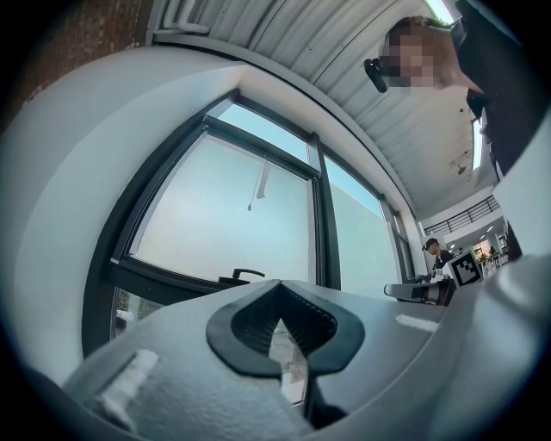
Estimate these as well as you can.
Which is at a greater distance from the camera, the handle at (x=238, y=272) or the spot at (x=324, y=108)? the spot at (x=324, y=108)
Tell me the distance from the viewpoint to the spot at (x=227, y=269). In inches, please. 17.5 in
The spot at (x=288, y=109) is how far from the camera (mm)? 1050 mm
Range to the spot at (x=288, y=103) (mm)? 997 mm
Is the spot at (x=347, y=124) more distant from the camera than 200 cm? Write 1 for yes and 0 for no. 0
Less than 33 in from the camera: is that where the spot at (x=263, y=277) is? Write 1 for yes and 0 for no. 1
